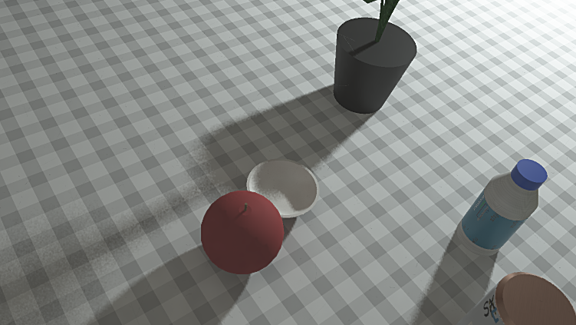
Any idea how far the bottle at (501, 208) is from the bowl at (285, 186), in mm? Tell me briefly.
Best guess: 235 millimetres.
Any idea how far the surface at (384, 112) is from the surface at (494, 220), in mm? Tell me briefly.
Best guess: 237 millimetres.
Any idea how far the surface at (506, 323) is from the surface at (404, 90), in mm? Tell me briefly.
Best guess: 425 millimetres.
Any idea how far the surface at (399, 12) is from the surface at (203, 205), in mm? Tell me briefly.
Best guess: 543 millimetres.
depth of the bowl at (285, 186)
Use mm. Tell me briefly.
Depth: 578 millimetres.
